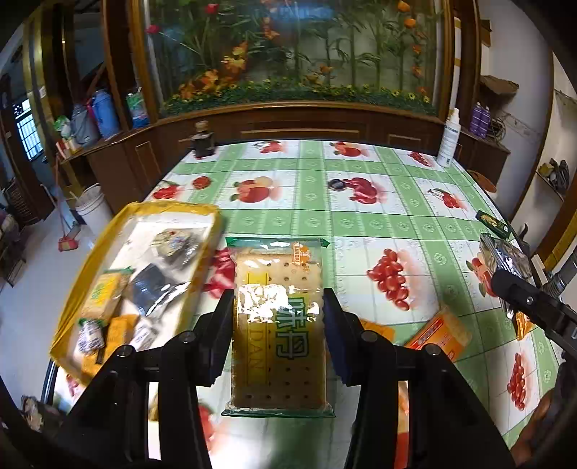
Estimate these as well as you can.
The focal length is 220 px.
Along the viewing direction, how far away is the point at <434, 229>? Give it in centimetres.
31.0 cm
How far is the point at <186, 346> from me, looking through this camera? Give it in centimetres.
6.9 cm
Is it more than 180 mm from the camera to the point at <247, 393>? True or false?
False
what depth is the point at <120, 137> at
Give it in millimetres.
1073 mm
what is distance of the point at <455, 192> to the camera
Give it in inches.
15.2 in
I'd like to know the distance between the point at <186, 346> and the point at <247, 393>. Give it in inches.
1.6 in
